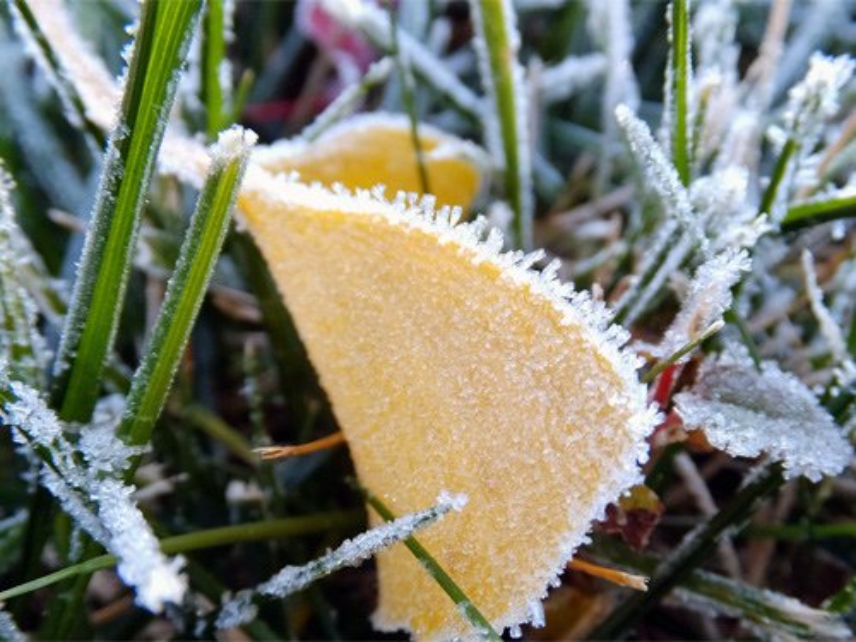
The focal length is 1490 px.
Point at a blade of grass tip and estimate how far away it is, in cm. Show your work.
Location: (187, 285)
Edges: (132, 442), (242, 130)
Span in the image = √((242 - 132)² + (442 - 130)²) = 331 px
True span ≈ 3.0 cm
Depth = focal length × true span / span in the image = 1490 × 3.0 / 331 = 13.5 cm
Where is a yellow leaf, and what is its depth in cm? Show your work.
Location: (433, 362)
Edges: (48, 2), (572, 552)
Span in the image = √((572 - 48)² + (552 - 2)²) = 760 px
True span ≈ 7.0 cm
Depth = focal length × true span / span in the image = 1490 × 7.0 / 760 = 13.7 cm
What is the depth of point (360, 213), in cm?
14.1
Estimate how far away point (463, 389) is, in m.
0.14
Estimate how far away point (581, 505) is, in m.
0.13
